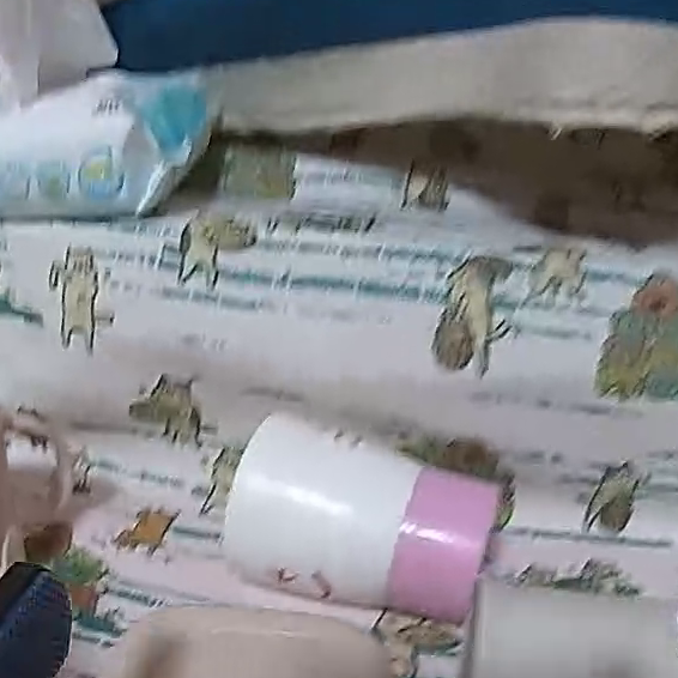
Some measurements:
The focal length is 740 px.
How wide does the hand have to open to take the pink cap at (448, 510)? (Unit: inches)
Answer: 1.4 inches.
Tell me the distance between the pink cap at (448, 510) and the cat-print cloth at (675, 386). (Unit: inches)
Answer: 5.3 inches.
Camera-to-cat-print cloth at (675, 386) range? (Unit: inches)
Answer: 13.4 inches.
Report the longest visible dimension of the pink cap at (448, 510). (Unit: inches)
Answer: 2.4 inches.
